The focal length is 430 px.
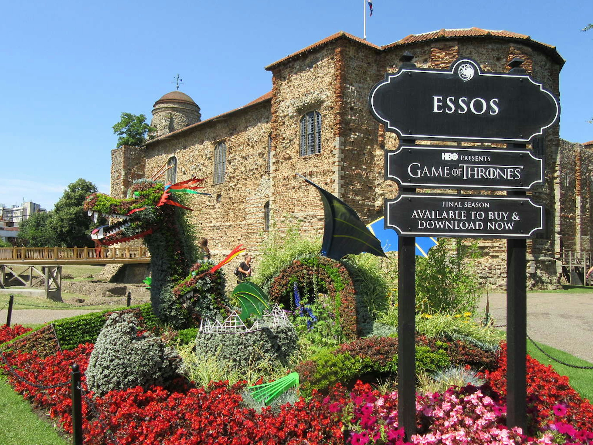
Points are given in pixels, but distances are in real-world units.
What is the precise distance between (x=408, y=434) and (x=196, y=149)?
25364 millimetres

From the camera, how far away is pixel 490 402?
13.2 feet

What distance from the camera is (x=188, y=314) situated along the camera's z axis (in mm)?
6732

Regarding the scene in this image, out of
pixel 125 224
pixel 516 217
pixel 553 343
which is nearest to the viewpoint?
pixel 516 217

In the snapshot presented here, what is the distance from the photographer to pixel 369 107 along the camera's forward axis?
12.0ft

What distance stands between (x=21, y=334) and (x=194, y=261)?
13.5ft

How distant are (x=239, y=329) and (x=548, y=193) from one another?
18.5 m

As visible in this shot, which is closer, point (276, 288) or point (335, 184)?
point (276, 288)

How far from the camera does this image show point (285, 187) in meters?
18.7

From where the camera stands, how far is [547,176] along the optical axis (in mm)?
19962

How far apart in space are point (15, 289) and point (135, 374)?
17.5 metres

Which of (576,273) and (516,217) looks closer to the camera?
(516,217)

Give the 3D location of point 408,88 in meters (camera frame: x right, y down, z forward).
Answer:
(0.99, -1.19, 3.93)

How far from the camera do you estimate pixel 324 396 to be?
4.68 metres

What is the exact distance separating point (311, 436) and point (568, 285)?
20854 millimetres

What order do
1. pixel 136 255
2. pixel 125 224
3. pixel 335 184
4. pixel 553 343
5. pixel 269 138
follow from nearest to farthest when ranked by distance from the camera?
1. pixel 125 224
2. pixel 553 343
3. pixel 335 184
4. pixel 269 138
5. pixel 136 255

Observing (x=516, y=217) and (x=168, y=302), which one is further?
(x=168, y=302)

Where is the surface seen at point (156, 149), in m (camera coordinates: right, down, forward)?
(-10.09, -5.25, 30.99)

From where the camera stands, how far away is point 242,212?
23.5 m

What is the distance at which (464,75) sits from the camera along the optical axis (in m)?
4.00

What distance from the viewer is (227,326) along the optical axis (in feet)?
19.9

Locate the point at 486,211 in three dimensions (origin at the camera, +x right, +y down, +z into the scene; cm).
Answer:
(165, -9, 386)

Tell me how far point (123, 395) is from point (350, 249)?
4.14 metres
